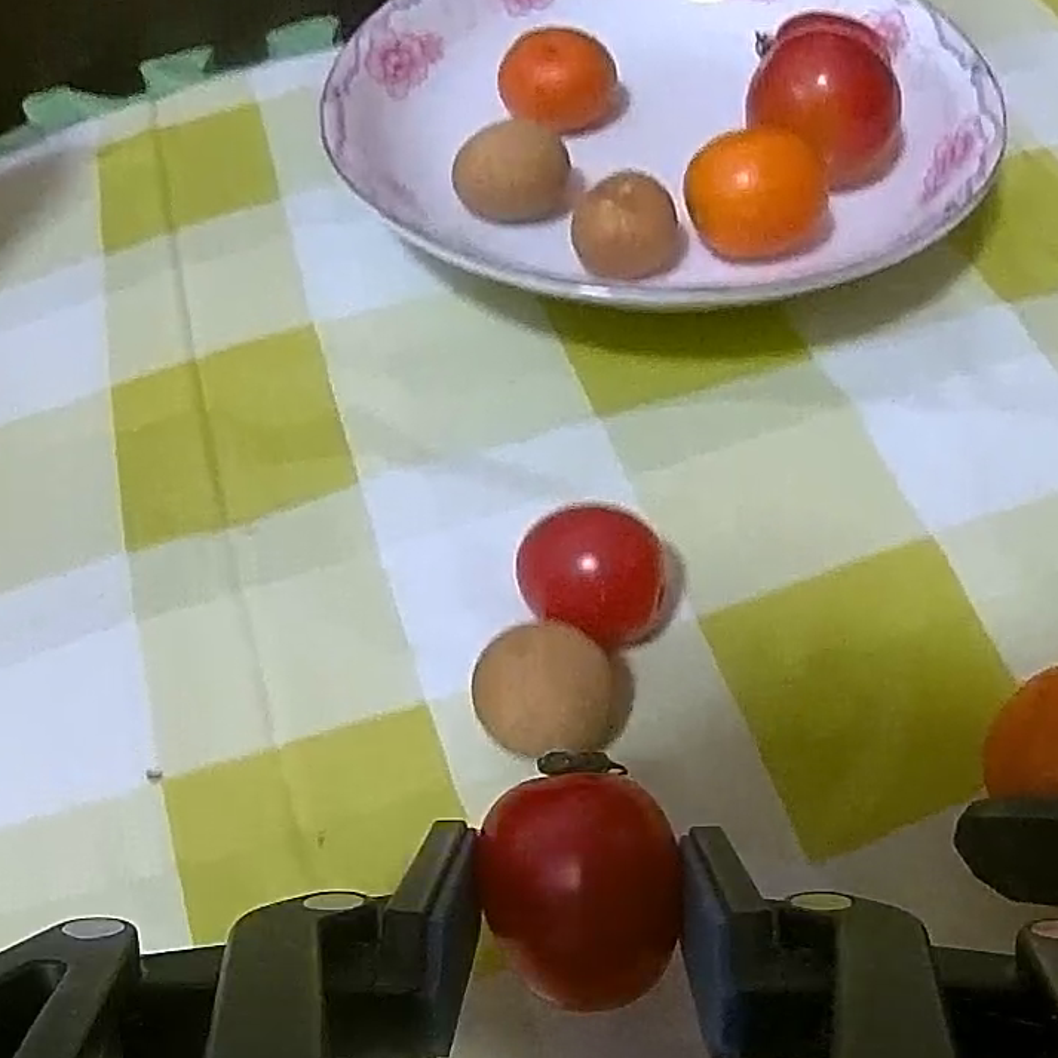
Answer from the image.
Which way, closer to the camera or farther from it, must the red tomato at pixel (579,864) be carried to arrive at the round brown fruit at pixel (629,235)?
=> farther
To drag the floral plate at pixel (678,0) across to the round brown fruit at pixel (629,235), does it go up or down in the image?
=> down
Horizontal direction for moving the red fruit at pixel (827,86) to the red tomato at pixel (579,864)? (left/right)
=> left
